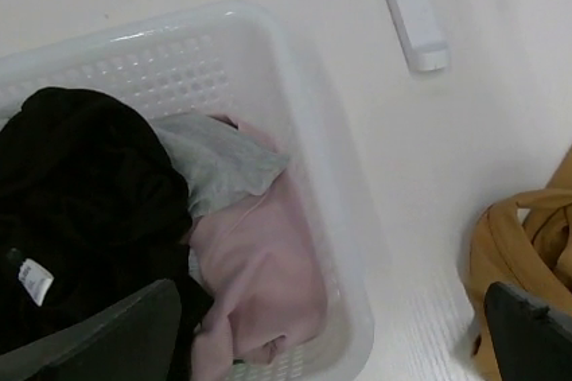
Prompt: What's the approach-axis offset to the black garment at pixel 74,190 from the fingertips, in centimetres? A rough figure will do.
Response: The axial distance from the jaws to the black garment at pixel 74,190 is 13 cm.

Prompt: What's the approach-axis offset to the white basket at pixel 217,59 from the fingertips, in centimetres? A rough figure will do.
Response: The axial distance from the jaws to the white basket at pixel 217,59 is 25 cm.

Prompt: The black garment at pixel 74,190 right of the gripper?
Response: No

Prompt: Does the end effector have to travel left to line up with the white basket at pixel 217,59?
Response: Yes

